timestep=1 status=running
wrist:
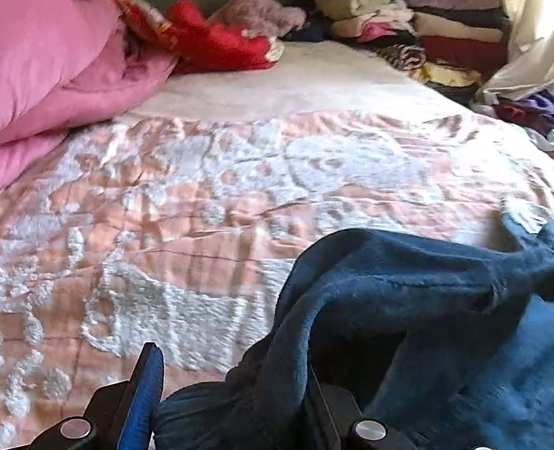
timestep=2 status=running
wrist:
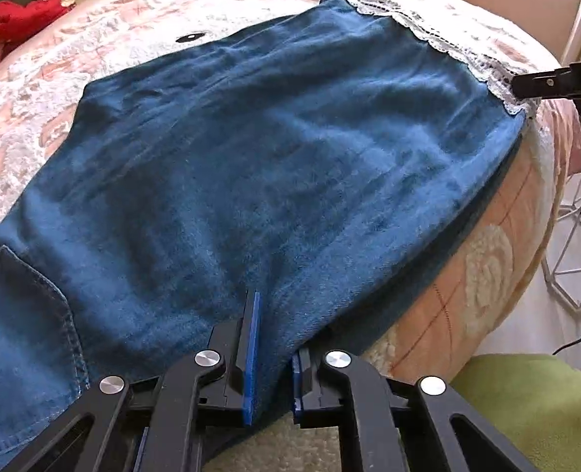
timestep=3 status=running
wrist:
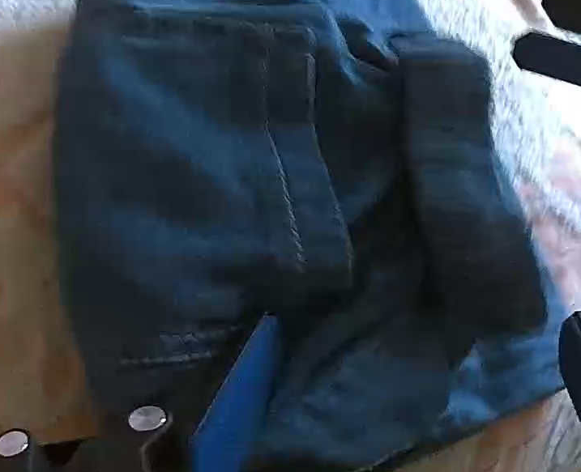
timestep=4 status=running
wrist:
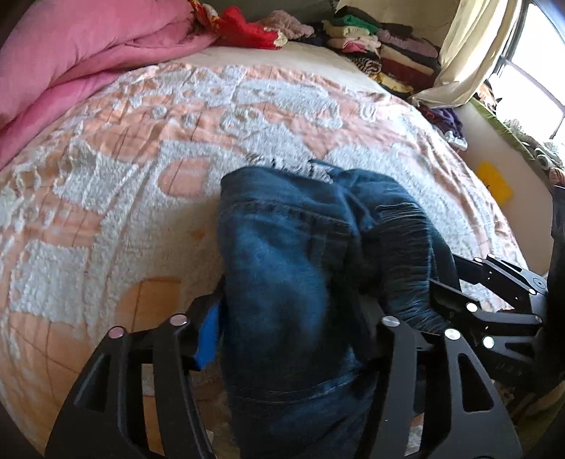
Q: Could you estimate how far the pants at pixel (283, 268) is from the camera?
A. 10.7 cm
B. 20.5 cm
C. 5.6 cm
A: A
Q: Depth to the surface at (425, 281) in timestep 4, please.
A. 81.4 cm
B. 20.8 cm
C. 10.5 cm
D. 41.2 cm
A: C
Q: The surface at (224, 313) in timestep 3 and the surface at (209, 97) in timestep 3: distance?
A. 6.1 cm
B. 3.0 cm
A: A
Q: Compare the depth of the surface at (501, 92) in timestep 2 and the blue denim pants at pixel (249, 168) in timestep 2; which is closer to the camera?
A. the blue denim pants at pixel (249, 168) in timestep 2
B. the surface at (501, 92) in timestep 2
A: A
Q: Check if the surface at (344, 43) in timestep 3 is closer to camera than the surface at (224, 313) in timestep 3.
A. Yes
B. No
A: B
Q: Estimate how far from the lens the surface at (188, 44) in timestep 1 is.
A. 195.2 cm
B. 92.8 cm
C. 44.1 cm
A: B
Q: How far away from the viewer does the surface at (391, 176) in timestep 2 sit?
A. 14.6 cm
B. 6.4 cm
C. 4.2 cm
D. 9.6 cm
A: A
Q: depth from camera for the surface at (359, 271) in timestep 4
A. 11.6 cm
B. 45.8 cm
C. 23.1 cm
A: A
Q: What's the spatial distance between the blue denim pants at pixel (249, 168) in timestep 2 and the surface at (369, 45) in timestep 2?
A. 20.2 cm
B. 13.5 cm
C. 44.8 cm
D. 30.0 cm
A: B
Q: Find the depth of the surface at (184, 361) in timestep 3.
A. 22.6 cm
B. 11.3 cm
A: B
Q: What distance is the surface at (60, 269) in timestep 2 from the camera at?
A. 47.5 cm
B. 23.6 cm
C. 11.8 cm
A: C
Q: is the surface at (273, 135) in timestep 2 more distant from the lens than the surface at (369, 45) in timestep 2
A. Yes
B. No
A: B
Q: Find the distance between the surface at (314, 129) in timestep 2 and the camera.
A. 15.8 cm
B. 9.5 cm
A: A
